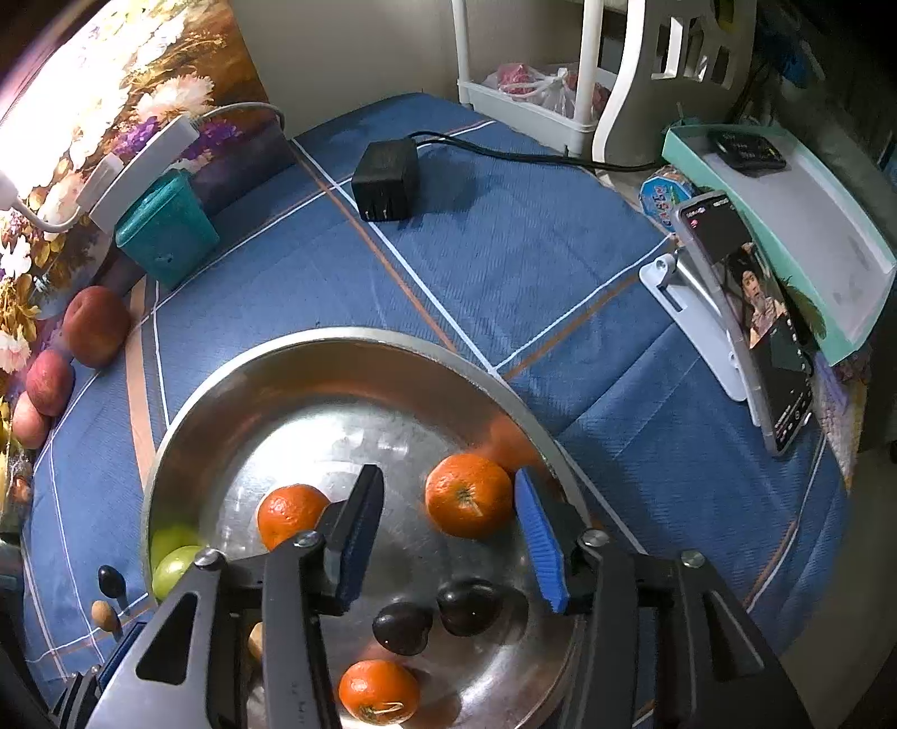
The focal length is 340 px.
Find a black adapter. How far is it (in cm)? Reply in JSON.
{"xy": [384, 180], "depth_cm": 19.6}
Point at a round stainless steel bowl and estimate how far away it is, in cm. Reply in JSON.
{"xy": [322, 403], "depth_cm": 17.4}
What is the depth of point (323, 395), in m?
0.174
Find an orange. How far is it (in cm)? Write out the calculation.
Location: (468, 494)
Opposite edges: (469, 453), (469, 538)
Span in pixels = 538 - 453 = 85 px
Actual span ~ 3.5 cm
Distance = focal length * actual span / span in pixels = 340 * 3.5 / 85 = 14.0 cm
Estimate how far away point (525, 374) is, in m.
0.178
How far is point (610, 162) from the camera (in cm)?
23.5
